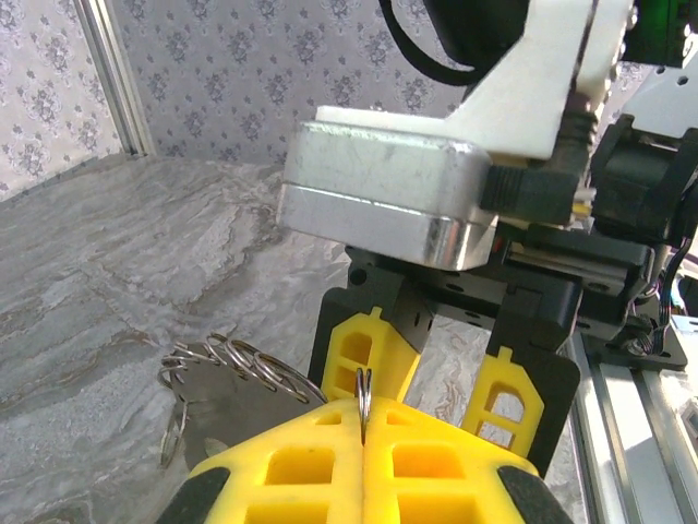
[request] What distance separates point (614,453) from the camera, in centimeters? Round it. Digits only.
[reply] 27
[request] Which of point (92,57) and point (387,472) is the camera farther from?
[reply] point (92,57)
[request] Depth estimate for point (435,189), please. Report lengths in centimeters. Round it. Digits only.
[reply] 7
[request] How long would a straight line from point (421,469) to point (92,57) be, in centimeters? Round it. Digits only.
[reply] 89
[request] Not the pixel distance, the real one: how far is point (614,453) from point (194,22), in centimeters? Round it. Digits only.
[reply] 78
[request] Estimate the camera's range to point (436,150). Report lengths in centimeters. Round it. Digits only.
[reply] 7
